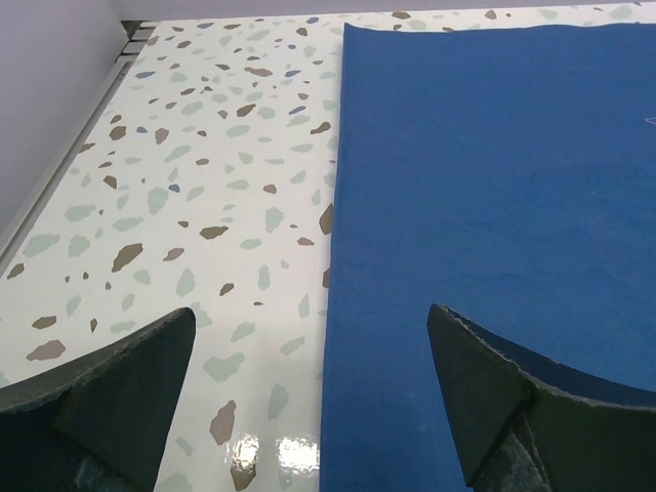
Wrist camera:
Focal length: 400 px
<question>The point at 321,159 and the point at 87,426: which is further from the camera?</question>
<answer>The point at 321,159</answer>
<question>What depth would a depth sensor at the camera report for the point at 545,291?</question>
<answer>22.5 centimetres</answer>
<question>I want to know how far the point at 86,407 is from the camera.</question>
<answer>8.2 centimetres</answer>
